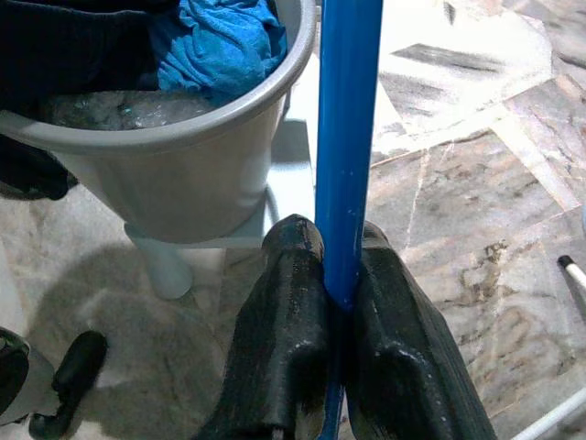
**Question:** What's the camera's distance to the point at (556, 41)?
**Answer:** ~121.8 cm

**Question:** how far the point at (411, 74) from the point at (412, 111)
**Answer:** ~14.1 cm

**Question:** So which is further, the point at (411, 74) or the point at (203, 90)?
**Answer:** the point at (411, 74)

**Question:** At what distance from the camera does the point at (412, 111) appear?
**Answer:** ~104.1 cm

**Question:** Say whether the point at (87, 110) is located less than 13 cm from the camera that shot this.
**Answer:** no

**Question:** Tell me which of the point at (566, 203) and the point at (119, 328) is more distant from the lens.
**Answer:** the point at (566, 203)

